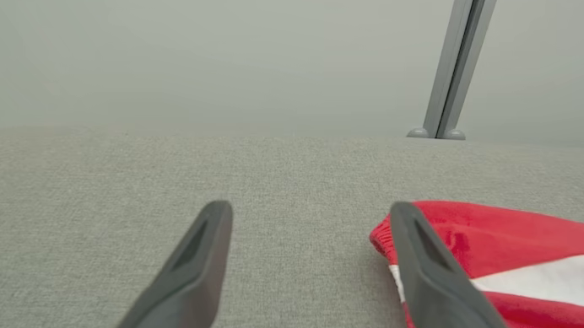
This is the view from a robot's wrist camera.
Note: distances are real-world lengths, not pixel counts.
**Question:** How far is point x=108, y=161 from point x=491, y=172? A rough figure will do.
**Answer:** 36 cm

**Question:** how far is it point x=420, y=271 to point x=558, y=18
A rough figure will do.
**Answer:** 75 cm

**Question:** What's nearer the camera in this picture, point x=397, y=121 or point x=420, y=271?
**Answer:** point x=420, y=271

**Question:** How far away from the viewer does point x=491, y=172 sit? A rough figure will do.
**Answer:** 38 cm

**Question:** Point x=335, y=189 or point x=558, y=18, farther from camera?
**Answer:** point x=558, y=18

